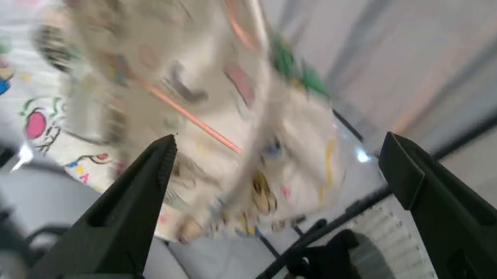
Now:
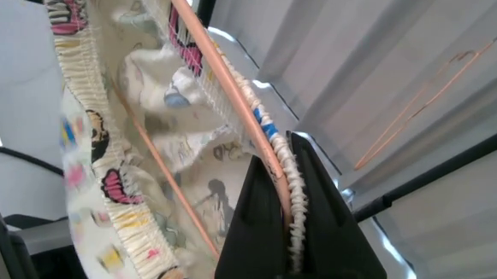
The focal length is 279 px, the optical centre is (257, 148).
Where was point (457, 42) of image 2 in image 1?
out of view
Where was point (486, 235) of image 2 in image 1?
out of view
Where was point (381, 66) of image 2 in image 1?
[397, 21]
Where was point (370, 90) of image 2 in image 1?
[387, 48]
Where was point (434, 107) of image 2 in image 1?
[463, 55]
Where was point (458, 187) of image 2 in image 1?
out of view
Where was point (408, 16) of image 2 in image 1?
out of view
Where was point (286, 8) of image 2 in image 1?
out of view
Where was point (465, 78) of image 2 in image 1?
out of view
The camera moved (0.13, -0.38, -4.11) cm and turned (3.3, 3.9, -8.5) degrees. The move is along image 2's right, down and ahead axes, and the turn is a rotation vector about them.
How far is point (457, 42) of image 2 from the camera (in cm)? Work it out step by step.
Same point in image 1: out of view, so can't triangulate
Estimated depth ≈ 79.9 cm
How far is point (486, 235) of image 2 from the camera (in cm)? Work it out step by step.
Same point in image 1: out of view, so can't triangulate
Estimated depth ≈ 88.9 cm
